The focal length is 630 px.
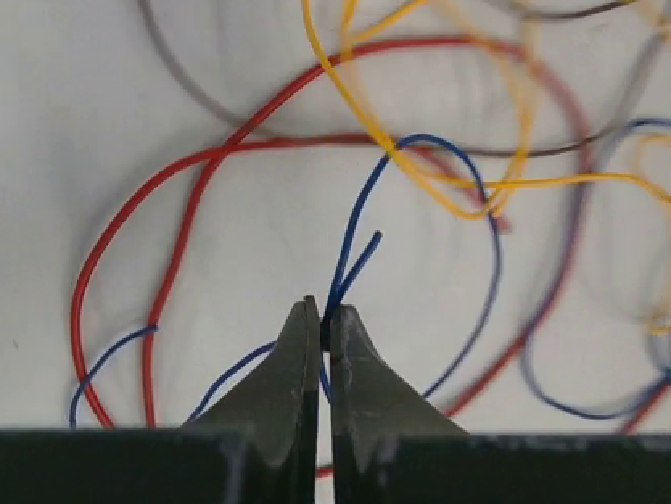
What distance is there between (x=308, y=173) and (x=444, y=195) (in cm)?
5.1

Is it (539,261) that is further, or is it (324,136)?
(539,261)

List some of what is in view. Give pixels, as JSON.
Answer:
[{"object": "blue cable", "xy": [359, 205]}]

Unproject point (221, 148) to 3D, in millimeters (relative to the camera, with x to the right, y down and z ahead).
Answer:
(-37, -33, 202)

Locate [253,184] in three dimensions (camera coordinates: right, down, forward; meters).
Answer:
(-0.027, -0.023, 0.210)

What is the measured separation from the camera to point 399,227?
0.741 ft

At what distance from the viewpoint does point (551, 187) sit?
23.5 centimetres

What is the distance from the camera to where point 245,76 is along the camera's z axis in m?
0.200

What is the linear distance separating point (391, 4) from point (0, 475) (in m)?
0.198

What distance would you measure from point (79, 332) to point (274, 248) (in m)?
0.071

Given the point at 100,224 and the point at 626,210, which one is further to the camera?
the point at 626,210

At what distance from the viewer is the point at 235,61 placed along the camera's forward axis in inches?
7.81

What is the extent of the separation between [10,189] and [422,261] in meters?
0.140

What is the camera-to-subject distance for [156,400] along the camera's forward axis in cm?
22.4

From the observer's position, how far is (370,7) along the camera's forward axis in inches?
7.98

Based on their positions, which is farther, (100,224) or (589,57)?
(589,57)

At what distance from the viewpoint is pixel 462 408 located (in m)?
0.251

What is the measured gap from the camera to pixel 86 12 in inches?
7.31
